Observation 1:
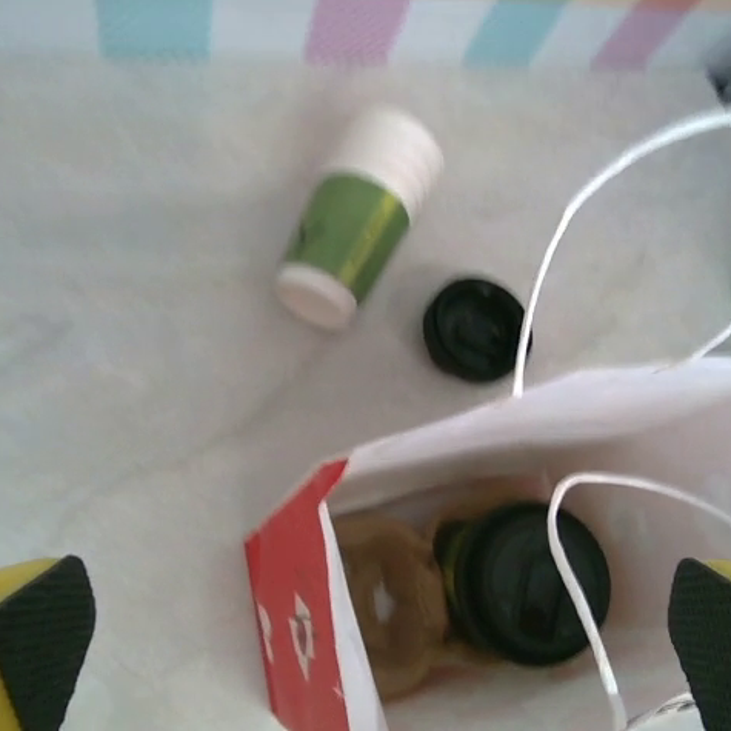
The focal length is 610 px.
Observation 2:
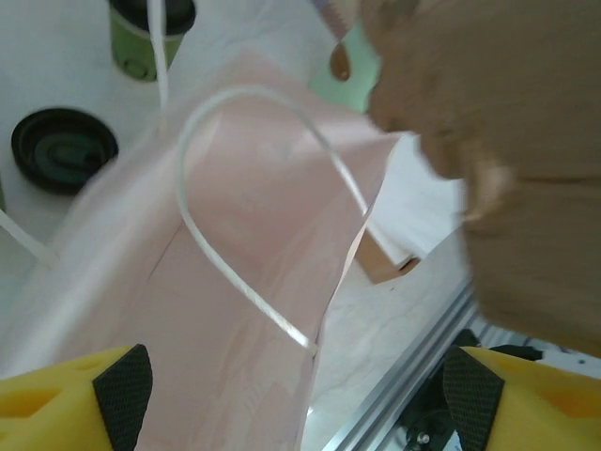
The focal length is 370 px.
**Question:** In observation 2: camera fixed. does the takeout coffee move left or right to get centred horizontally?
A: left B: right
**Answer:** B: right

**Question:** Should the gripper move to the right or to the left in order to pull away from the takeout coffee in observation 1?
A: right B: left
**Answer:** B: left

